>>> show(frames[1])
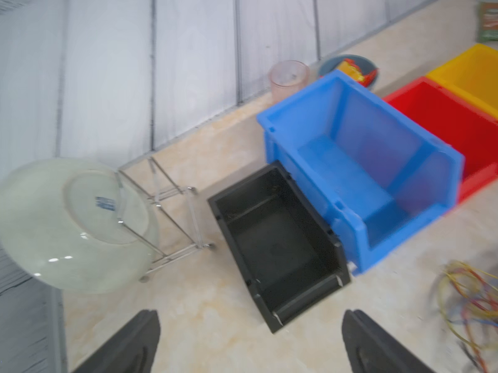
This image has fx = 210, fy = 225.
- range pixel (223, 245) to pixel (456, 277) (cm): 32
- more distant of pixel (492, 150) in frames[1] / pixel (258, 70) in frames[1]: pixel (258, 70) in frames[1]
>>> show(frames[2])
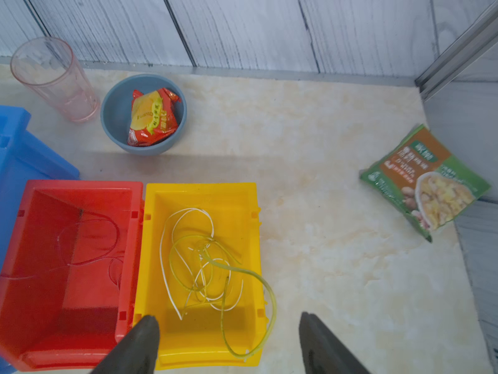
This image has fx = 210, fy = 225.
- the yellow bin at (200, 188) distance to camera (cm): 22
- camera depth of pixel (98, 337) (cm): 21
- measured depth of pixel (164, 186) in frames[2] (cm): 21
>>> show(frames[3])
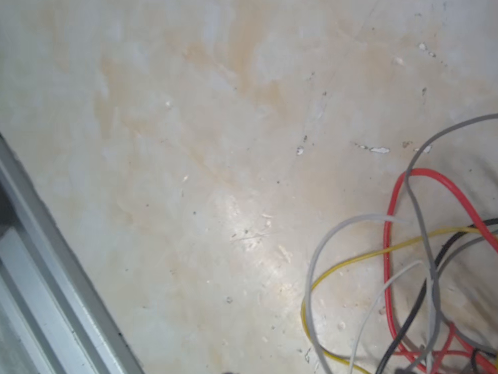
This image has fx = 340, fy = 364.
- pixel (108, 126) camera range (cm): 24
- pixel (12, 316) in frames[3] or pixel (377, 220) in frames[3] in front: pixel (377, 220) in frames[3]
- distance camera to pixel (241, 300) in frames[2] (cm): 26
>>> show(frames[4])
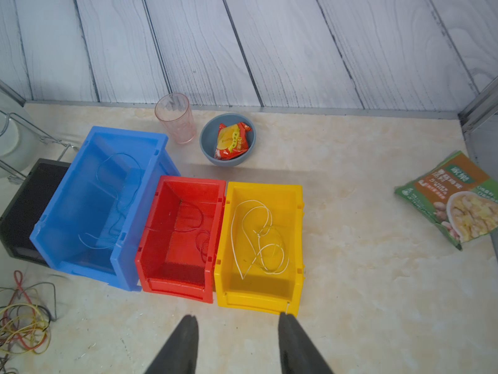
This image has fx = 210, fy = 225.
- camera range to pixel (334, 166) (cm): 43
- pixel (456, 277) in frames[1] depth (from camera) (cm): 28
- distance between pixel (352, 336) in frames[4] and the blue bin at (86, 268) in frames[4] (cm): 43
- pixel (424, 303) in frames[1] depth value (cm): 27
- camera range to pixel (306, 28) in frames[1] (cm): 47
